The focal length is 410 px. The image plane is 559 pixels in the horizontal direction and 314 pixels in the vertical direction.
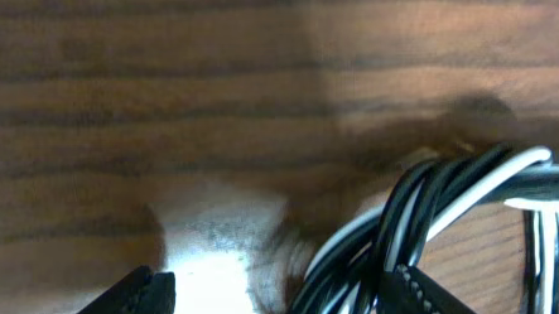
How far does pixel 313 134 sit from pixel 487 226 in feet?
0.23

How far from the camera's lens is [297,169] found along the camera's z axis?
10.9 centimetres

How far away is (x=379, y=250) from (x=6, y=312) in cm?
9.0

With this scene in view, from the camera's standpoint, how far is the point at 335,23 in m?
0.10

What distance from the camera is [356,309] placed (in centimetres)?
10.7

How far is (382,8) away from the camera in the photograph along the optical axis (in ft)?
0.35

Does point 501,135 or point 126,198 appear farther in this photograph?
point 501,135

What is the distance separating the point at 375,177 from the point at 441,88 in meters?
0.03

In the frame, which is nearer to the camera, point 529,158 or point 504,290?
point 529,158

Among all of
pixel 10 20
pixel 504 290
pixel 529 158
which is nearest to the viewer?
pixel 10 20

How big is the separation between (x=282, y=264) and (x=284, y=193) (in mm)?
21

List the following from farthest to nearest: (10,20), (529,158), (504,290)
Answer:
(504,290), (529,158), (10,20)

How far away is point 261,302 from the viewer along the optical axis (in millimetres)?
115

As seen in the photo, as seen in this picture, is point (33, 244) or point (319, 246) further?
point (319, 246)

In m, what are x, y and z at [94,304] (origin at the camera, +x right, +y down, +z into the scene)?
(-0.032, 0.026, 0.072)

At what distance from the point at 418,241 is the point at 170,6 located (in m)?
0.08

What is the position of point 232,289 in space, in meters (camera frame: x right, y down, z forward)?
(-0.013, 0.036, 0.112)

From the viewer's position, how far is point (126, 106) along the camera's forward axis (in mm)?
93

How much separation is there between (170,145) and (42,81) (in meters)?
0.03

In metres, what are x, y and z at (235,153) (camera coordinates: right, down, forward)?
(-0.011, -0.001, 0.103)

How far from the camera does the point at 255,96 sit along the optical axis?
0.10 metres

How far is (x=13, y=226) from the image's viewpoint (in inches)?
3.62

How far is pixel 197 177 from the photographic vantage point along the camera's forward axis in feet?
0.33
